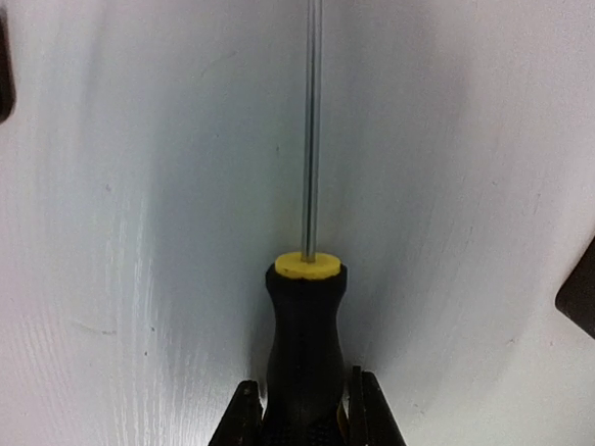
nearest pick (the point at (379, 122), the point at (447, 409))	point at (379, 122)
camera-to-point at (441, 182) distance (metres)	0.08
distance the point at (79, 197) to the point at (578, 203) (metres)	0.14
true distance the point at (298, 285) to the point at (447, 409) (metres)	0.07
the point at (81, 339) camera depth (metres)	0.10
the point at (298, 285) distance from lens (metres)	0.08
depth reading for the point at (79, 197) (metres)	0.08
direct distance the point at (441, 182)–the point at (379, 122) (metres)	0.02
